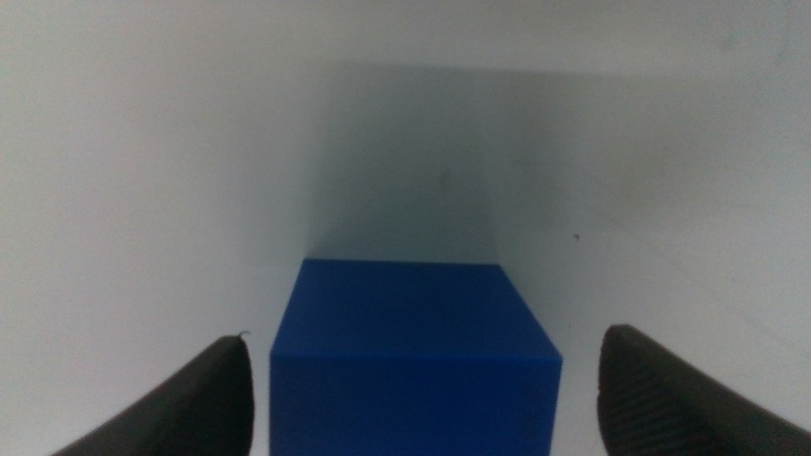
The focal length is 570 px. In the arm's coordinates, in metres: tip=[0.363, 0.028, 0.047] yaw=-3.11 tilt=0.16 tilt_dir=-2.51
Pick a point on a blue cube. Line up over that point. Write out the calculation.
Blue cube: at (412, 361)
Going straight down, the gripper lands at: (424, 377)
Error right in the picture ≈ -0.004 m
Error up in the picture ≈ 0.010 m
Picture right, in the arm's axes = (cos(yaw), sin(yaw)) = (cos(-3.11), sin(-3.11)) = (-1.000, -0.032)
Picture up, in the arm's axes = (-sin(yaw), cos(yaw)) = (0.032, -1.000)
Move = error right * picture right + error up * picture up = -0.004 * (-1.000, -0.032) + 0.010 * (0.032, -1.000) = (0.004, -0.010) m
New position = tip + move = (0.363, 0.028) + (0.004, -0.010) = (0.367, 0.018) m
Length of the move = sqrt(0.004^2 + (-0.010)^2) = 0.011 m
Lined up to begin with (within 0.02 m)? 0.011 < 0.02, so yes
